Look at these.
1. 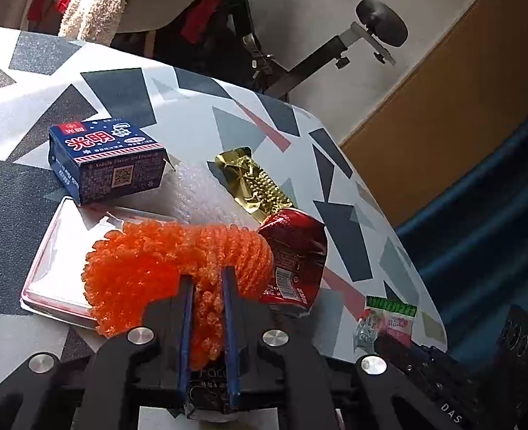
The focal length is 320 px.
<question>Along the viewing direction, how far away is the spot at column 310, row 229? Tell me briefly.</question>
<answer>Roughly 308mm from the viewpoint.</answer>
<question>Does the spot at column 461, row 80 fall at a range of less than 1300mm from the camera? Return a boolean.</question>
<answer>True</answer>
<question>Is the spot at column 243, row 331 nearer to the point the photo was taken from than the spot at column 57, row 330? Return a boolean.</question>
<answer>True</answer>
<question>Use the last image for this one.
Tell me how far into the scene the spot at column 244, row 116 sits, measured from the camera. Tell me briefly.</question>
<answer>That's 534mm.</answer>
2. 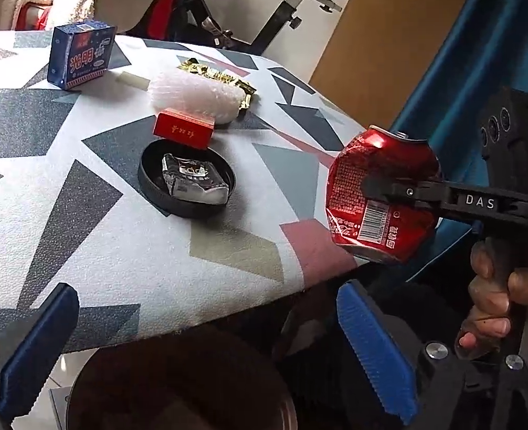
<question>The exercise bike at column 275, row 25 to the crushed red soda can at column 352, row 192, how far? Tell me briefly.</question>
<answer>They're about 1120mm apart.</answer>
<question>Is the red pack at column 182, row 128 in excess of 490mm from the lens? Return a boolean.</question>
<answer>False</answer>
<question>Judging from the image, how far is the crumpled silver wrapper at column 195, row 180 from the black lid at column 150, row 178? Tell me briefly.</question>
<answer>Around 44mm.</answer>
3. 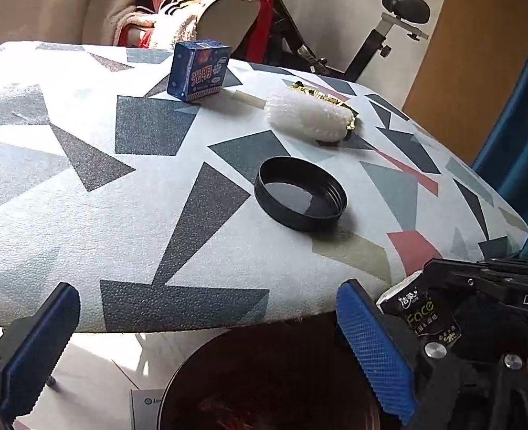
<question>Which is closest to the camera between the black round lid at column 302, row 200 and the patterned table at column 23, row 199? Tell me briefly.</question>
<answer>Pretty sure it's the patterned table.</answer>
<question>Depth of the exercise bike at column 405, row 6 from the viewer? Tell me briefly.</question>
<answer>Somewhere near 941mm.</answer>
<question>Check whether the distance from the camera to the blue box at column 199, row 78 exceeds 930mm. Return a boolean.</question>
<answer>False</answer>
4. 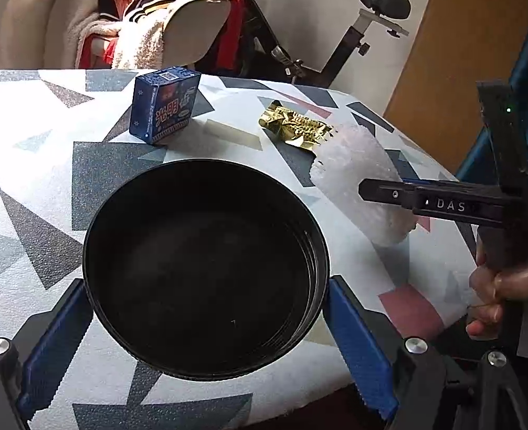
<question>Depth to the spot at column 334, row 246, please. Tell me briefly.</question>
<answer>Estimated at 340mm.</answer>
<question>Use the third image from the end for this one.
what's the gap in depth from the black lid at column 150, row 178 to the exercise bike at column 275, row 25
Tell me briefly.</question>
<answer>About 825mm further away.</answer>
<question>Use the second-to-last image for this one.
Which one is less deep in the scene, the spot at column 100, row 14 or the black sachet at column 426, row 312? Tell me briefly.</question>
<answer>It looks like the black sachet at column 426, row 312 is nearer.</answer>
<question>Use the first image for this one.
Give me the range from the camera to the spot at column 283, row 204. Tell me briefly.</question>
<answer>It's about 377mm away.</answer>
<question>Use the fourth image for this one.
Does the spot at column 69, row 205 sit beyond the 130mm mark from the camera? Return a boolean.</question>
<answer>True</answer>
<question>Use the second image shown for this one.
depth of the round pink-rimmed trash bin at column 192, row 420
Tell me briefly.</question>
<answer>436mm.</answer>
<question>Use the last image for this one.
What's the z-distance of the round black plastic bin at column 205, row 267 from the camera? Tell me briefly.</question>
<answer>The round black plastic bin at column 205, row 267 sits about 138mm away.</answer>
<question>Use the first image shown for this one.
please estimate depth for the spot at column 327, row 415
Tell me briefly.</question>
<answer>I'd say 55mm.</answer>
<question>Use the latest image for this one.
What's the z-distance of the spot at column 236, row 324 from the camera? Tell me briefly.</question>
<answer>130mm from the camera.</answer>
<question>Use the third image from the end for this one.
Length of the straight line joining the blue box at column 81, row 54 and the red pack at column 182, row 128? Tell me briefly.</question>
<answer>Roughly 190mm.</answer>
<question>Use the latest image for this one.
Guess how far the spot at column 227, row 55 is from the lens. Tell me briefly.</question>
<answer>Somewhere near 1122mm.</answer>
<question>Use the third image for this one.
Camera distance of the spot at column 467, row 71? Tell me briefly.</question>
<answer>Maybe 718mm.</answer>
